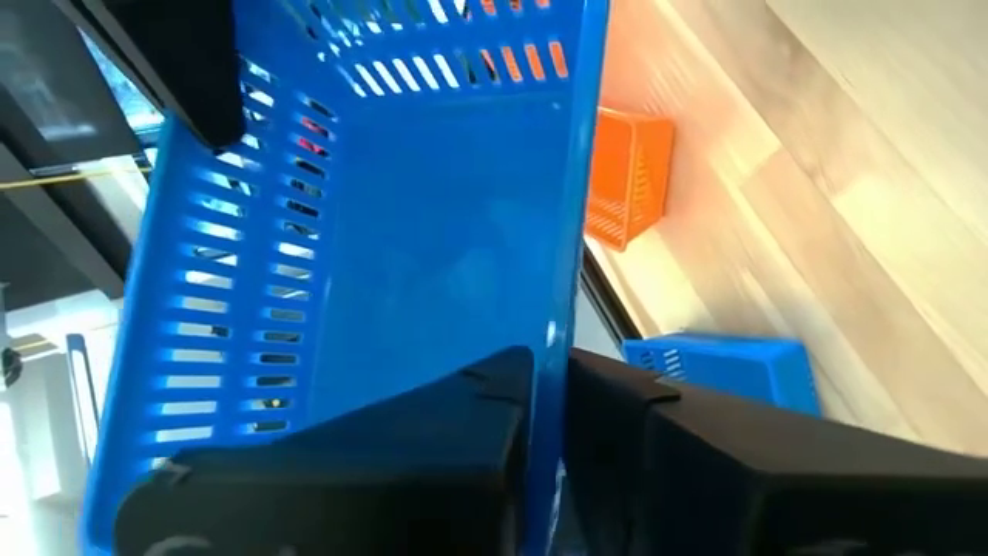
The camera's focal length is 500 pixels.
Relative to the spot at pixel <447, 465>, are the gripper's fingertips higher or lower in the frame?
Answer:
In the frame, the gripper's fingertips appear higher than the spot at pixel <447, 465>.
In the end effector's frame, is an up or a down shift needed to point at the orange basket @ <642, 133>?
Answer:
It's up in the gripper's frame.
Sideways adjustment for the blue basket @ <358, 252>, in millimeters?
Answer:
67 mm to the left, roughly.
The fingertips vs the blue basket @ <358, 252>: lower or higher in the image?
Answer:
The fingertips are lower in the image.
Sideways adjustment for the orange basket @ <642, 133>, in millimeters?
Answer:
102 mm to the right, roughly.
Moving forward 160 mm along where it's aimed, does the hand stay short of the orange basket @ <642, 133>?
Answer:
Yes.
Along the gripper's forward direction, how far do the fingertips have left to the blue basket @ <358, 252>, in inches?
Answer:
Close to 3.9 in.
